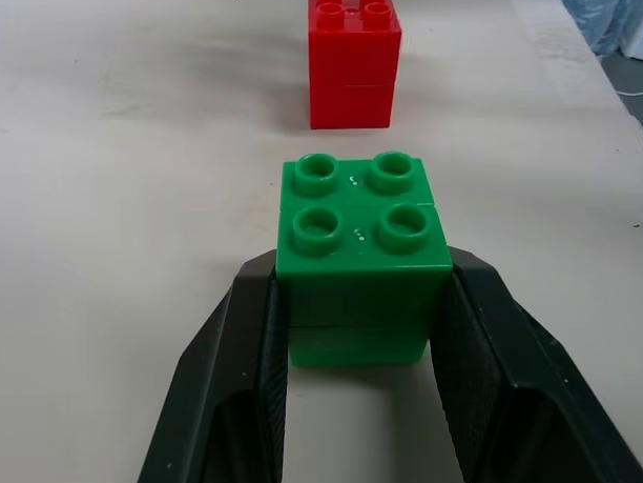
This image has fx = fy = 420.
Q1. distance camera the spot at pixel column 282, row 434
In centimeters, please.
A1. approximately 7.5 cm

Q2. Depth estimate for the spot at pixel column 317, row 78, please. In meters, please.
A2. approximately 0.149 m

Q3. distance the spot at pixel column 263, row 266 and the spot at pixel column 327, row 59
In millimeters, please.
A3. approximately 94 mm

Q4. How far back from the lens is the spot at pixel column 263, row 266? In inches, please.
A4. approximately 3.2 in

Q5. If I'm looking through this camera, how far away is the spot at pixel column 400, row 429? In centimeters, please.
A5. approximately 8.5 cm

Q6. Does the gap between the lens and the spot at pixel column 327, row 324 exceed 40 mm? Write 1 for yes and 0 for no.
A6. 1

